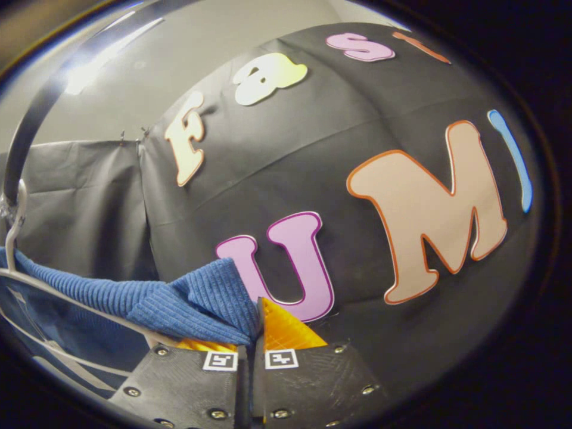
camera range to point [263, 176]	16 inches
deeper of point [259, 335] and point [399, 159]	point [399, 159]
distance from camera to point [392, 180]	11 inches
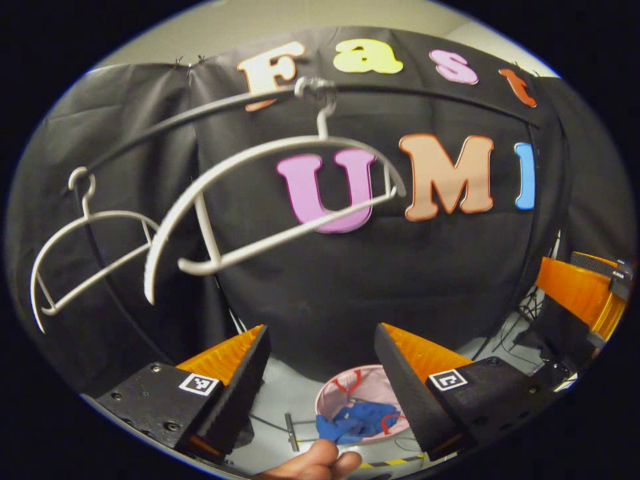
camera range to point [336, 291]	27 inches
deeper of point [341, 185] and point [315, 288]	point [315, 288]
distance from camera to point [337, 168]	21 inches
